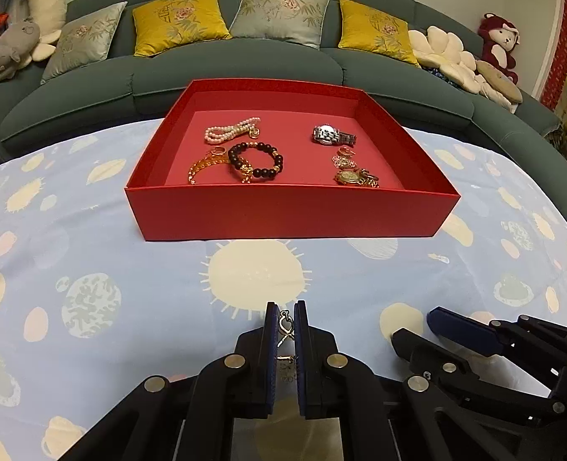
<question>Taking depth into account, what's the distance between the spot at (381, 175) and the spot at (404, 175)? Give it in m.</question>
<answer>Estimated: 0.025 m.</answer>
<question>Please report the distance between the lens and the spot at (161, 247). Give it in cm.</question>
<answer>Roughly 17.0 cm.</answer>
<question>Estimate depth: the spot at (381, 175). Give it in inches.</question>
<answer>Roughly 10.2 in.</answer>
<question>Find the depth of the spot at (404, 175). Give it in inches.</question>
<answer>It's about 9.7 in away.</answer>
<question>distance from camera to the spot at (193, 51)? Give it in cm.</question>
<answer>Around 73.1 cm.</answer>
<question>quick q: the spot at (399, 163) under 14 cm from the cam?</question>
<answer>No</answer>
